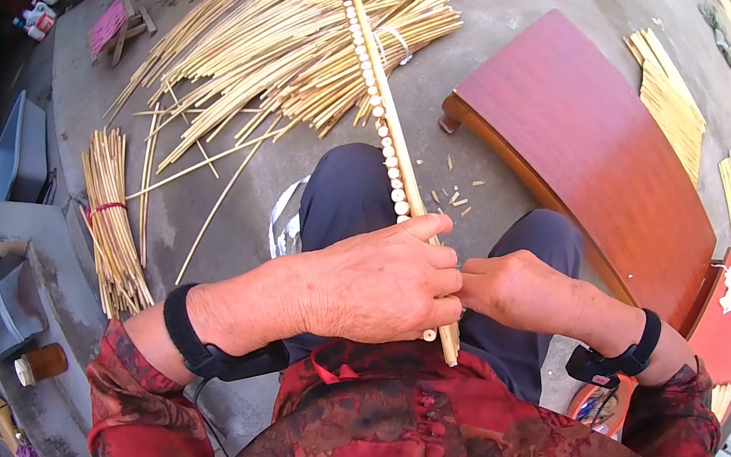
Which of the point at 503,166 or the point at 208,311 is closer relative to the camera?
the point at 208,311

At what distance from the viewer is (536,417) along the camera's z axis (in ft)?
0.623

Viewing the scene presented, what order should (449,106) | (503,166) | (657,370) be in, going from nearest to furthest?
(657,370), (449,106), (503,166)

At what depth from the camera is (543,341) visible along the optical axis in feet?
1.138

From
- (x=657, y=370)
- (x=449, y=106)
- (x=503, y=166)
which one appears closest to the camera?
(x=657, y=370)

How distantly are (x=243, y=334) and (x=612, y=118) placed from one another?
0.808 metres

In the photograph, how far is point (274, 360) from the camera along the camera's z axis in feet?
0.761

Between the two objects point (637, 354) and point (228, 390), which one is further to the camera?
point (228, 390)

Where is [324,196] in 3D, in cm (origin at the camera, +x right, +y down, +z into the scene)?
(-4.4, -3.5, 33.3)

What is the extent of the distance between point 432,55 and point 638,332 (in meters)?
0.799

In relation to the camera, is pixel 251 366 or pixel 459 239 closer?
pixel 251 366

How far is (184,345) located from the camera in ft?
0.572

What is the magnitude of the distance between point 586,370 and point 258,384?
0.793 meters

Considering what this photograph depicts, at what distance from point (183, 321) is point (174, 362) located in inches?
1.33

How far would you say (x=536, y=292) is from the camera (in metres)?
0.224

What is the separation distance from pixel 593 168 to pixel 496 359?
0.475m

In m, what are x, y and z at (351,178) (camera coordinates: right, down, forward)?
(-0.016, -0.053, 0.325)

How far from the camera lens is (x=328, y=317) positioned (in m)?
0.194

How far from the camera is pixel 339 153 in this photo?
33.9 centimetres

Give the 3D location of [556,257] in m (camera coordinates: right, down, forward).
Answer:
(0.259, 0.038, 0.359)

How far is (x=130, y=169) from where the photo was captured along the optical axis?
0.775 metres

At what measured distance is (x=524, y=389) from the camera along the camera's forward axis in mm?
347

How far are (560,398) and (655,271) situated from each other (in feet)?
1.512
